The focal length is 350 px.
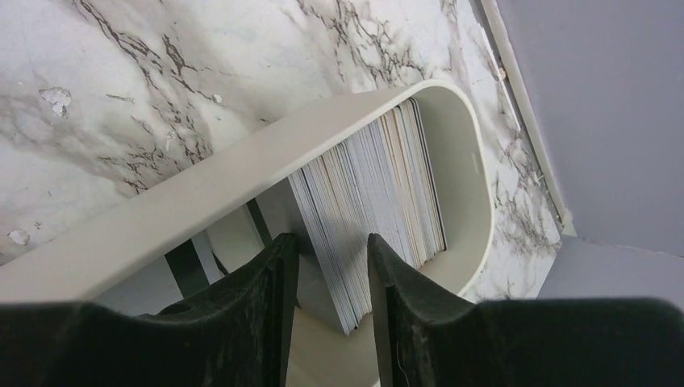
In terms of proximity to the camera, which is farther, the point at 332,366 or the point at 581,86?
the point at 581,86

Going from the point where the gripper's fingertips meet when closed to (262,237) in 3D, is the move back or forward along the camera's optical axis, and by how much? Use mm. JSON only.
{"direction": "forward", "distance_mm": 34}

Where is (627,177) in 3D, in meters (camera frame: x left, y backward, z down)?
(-0.288, -0.351, -0.018)

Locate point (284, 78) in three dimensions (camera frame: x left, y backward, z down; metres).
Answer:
(0.031, -0.183, -0.061)

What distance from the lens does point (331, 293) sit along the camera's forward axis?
0.155 metres

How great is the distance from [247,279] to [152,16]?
122mm

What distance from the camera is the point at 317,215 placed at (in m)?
0.145

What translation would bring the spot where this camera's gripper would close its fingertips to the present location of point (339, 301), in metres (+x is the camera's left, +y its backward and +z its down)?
(-0.003, -0.009, 0.029)

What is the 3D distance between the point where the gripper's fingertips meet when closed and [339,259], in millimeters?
11

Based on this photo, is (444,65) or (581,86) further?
(581,86)

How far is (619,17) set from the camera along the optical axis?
0.248m

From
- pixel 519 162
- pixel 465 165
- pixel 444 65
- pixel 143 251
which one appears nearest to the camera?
pixel 143 251

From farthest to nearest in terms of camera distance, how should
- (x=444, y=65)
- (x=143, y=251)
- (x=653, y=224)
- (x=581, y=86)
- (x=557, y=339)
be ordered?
(x=653, y=224)
(x=581, y=86)
(x=444, y=65)
(x=143, y=251)
(x=557, y=339)

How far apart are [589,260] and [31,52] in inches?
21.62

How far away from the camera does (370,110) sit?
0.443ft

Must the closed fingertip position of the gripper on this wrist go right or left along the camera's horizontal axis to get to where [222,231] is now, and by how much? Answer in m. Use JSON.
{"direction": "left", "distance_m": 0.056}

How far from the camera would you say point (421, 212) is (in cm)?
18.1

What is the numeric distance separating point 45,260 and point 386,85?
0.193 m

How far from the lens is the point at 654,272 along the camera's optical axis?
1.298 feet

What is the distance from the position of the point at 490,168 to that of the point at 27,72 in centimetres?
31.0

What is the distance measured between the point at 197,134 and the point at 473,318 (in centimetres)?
15.3

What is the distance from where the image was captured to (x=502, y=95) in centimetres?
30.9

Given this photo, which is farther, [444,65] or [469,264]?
[444,65]

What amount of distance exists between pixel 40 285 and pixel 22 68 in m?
0.080

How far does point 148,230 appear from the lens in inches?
4.22

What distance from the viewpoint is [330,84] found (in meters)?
0.200

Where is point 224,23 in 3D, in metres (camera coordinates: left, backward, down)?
(0.055, -0.162, -0.080)
